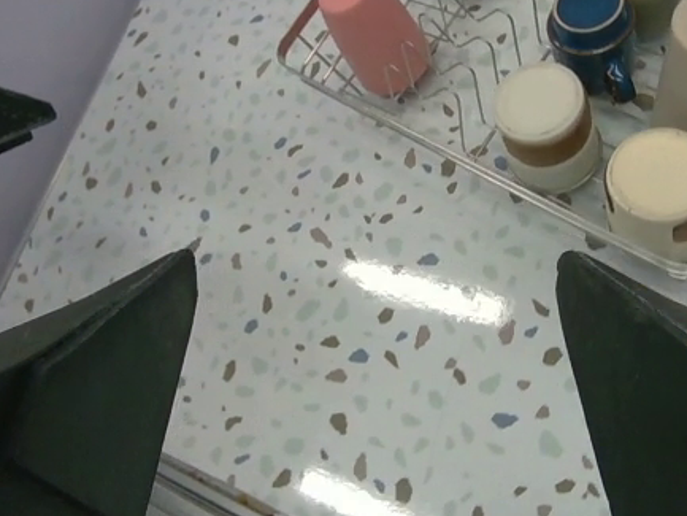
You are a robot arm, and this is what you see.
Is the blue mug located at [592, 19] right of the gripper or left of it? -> Looks like right.
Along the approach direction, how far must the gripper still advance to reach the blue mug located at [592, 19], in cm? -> Around 29.9 cm to go.
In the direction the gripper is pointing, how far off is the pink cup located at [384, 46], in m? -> Approx. 0.366 m.
